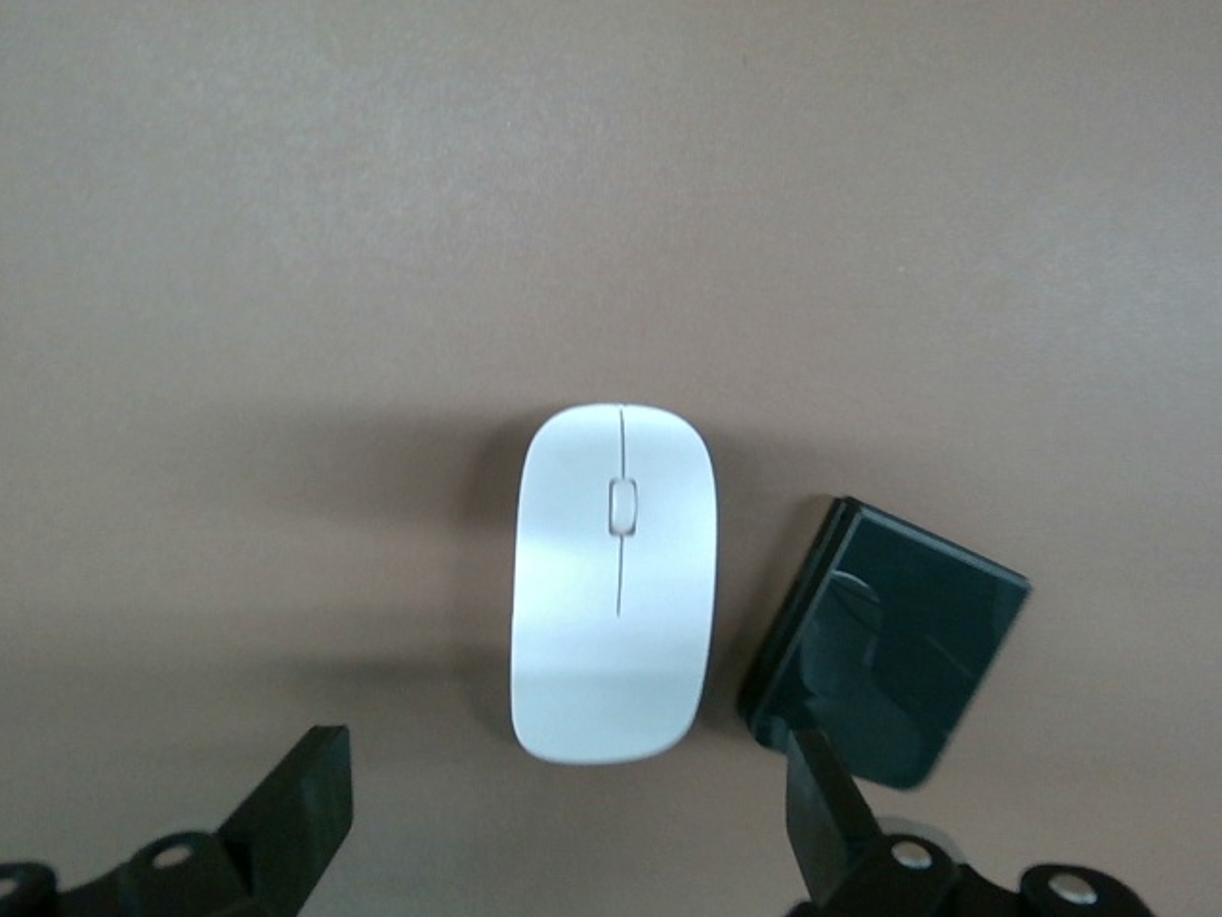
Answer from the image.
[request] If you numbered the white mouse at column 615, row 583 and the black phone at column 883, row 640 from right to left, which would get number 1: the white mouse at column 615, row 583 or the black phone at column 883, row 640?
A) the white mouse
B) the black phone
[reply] B
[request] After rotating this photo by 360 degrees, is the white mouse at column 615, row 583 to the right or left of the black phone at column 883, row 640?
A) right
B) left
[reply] B
